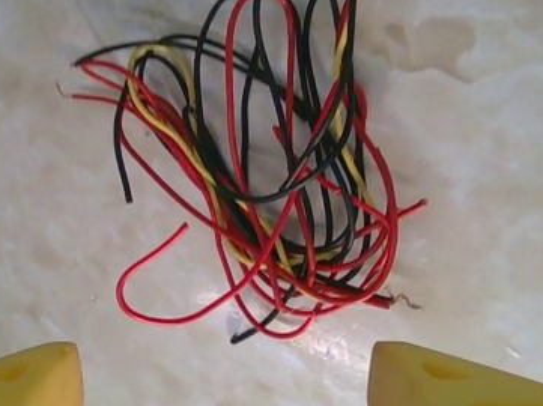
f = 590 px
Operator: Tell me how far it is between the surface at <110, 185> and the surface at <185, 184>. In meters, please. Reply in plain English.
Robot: The real-world distance between the surface at <110, 185> and the surface at <185, 184> is approximately 0.051 meters.
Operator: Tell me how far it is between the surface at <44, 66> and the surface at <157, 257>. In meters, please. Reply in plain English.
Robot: The real-world distance between the surface at <44, 66> and the surface at <157, 257> is approximately 0.139 meters.
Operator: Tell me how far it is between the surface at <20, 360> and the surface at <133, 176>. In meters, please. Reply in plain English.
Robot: The real-world distance between the surface at <20, 360> and the surface at <133, 176> is approximately 0.258 meters.
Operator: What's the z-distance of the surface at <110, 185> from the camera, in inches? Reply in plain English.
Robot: The depth of the surface at <110, 185> is 13.4 inches.
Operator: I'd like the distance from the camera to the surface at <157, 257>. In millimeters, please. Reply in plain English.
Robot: In this image, the depth of the surface at <157, 257> is roughly 333 millimeters.
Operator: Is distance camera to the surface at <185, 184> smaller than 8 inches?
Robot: No.
